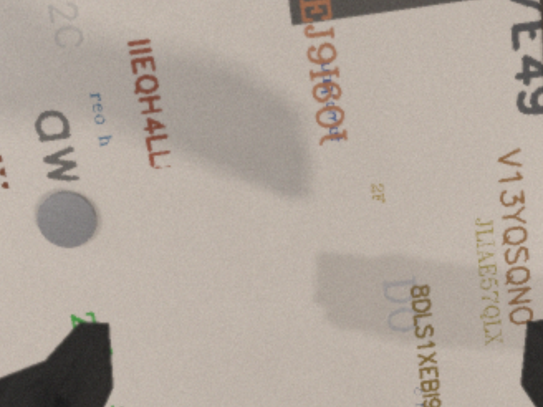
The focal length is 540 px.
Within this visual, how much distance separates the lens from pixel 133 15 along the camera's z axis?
0.561ft

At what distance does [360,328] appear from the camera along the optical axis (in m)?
0.20

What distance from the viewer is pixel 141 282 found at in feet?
0.65

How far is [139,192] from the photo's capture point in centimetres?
18.9

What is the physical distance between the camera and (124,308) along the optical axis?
20.2 centimetres

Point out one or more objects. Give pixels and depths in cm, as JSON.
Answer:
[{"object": "coin", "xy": [67, 219], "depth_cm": 19.0}]

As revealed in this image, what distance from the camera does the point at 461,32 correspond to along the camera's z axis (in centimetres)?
17.0

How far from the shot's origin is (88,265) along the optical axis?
7.76 inches
